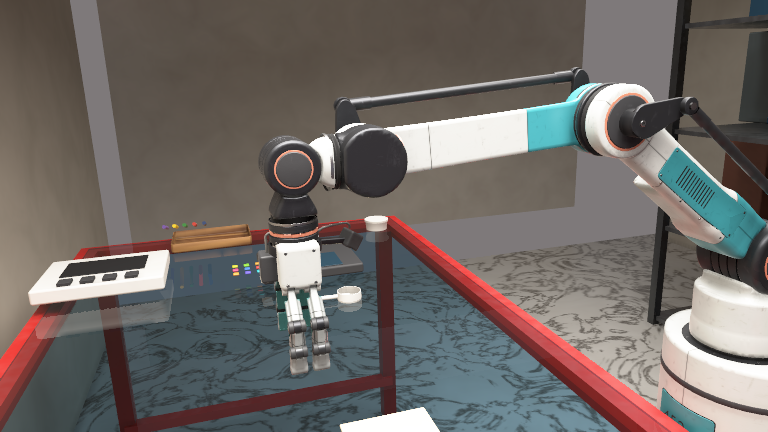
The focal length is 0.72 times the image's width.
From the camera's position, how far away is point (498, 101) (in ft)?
19.657

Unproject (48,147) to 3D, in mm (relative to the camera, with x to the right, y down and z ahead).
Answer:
(-1623, -331, 2710)

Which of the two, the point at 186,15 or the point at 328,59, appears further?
the point at 328,59

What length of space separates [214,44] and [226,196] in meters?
1.397

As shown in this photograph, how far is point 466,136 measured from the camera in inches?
31.16

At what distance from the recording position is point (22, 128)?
2365 mm

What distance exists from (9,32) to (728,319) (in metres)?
2.716

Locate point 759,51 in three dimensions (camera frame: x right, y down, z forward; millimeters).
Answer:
(2243, -983, 3346)

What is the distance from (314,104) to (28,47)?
9.946 feet

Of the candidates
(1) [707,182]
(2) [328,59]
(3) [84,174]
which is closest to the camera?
(1) [707,182]

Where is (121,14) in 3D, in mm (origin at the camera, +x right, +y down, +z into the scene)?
(-2235, -1716, 4769)

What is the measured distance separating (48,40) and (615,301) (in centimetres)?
381.1

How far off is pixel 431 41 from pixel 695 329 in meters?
4.982

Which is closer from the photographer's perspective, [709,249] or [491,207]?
[709,249]

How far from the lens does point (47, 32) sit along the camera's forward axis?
9.533 feet

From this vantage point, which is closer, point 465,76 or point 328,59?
point 328,59

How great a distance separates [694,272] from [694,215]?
402.8 centimetres

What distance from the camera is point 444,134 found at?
780 millimetres

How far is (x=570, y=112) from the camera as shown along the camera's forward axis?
83.7 cm

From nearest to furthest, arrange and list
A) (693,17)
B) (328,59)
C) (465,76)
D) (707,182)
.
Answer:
(707,182) → (693,17) → (328,59) → (465,76)

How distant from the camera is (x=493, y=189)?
621.9 cm

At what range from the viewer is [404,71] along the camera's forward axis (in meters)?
5.612

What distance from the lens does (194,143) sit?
518.1 cm
